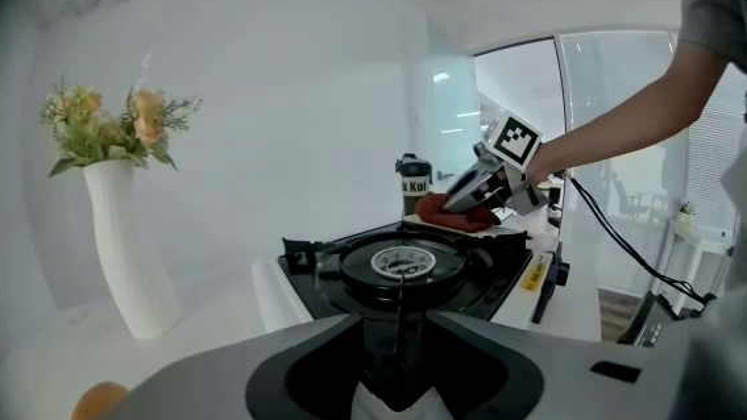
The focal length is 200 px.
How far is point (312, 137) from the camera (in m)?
0.884
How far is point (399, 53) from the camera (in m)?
1.130
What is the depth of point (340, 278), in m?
0.153
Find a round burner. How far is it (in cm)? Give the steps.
Pixel: (403, 263)
Edge pixels: (372, 266), (435, 261)
Size in the image = sqrt((435 - 372)^2 + (266 - 261)^2) = 63 px
Actual size: about 5.6 cm
Distance from the camera = focal length * actual size / size in the image = 200 * 5.6 / 63 = 17.8 cm
